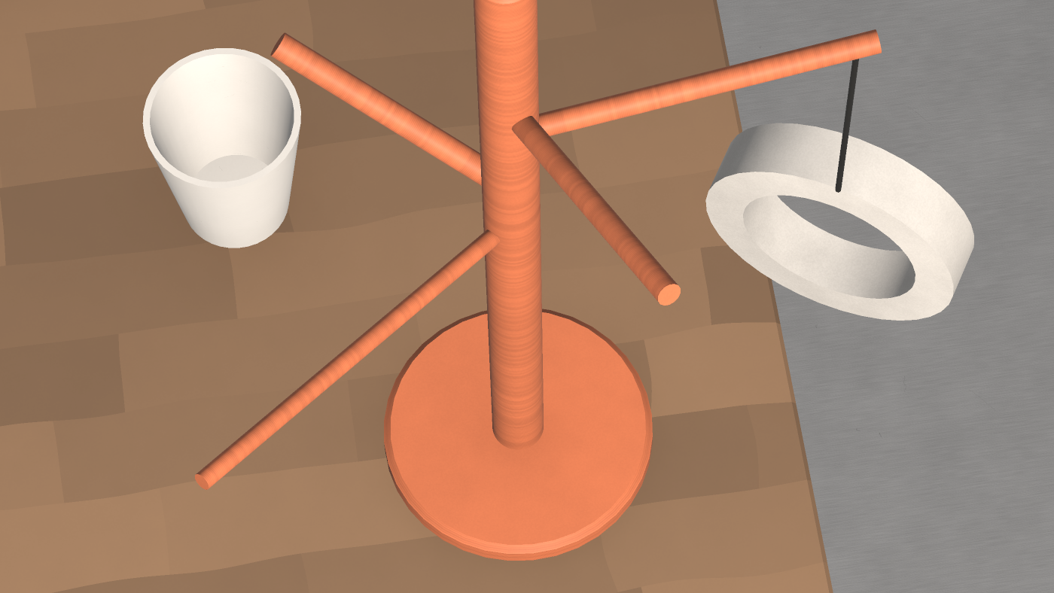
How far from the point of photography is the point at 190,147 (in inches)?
70.44

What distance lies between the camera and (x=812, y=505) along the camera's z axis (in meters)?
1.740

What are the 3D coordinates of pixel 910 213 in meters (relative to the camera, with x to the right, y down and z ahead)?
(0.153, -0.033, 1.600)

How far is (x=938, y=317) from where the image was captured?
2663 mm

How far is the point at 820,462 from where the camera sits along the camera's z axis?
261.9 centimetres

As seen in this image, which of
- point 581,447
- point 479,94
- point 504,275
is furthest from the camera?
point 581,447

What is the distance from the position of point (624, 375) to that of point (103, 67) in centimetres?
28.7

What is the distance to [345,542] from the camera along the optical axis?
5.689 feet

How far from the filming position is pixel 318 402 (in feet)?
5.782

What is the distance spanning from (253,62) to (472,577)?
0.244 metres

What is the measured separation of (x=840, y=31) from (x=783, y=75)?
4.195 feet

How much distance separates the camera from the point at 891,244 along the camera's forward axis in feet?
8.812

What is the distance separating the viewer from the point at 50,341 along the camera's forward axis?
177.6cm

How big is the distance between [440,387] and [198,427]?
0.356ft

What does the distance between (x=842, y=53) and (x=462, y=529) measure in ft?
1.105

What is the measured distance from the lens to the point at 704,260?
1.790 meters

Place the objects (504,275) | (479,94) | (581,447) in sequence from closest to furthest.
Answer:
(479,94), (504,275), (581,447)

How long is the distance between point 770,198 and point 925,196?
0.091 m

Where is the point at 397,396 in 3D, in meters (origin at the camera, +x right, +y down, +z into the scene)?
(-0.057, 0.044, 1.748)

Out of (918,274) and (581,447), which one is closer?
(918,274)

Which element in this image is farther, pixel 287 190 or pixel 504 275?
pixel 287 190

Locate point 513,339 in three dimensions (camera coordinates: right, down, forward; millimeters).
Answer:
(-6, 17, 1632)
